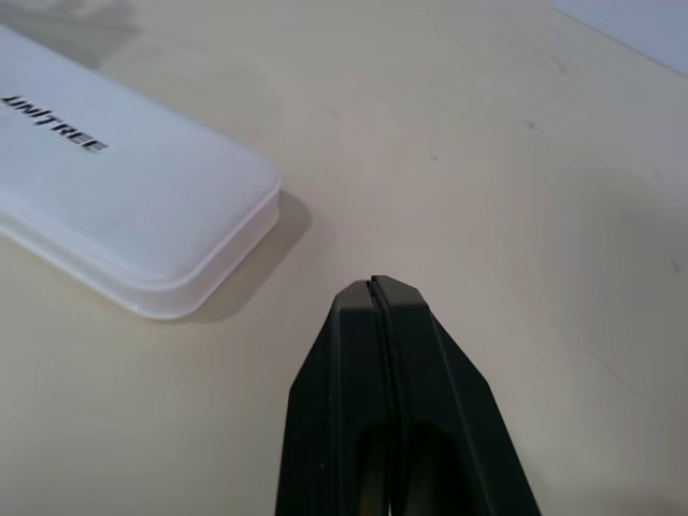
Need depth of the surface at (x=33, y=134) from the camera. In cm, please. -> 15.6
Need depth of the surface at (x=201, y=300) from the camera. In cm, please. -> 15.5
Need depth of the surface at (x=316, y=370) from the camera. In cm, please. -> 6.7
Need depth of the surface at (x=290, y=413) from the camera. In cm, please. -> 6.2
